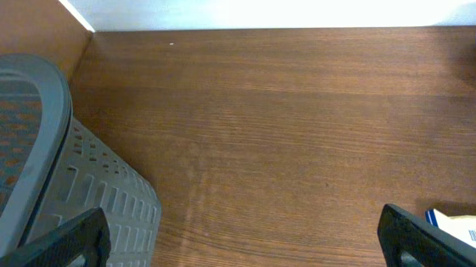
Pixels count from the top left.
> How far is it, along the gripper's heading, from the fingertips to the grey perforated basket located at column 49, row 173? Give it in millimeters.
Close to 73 mm.
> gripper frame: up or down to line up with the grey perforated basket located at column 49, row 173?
Move the gripper down.
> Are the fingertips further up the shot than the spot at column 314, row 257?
Yes.
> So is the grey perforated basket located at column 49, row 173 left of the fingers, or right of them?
Confirmed: left.
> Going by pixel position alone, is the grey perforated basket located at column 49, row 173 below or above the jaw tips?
In the photo, the grey perforated basket located at column 49, row 173 is above the jaw tips.
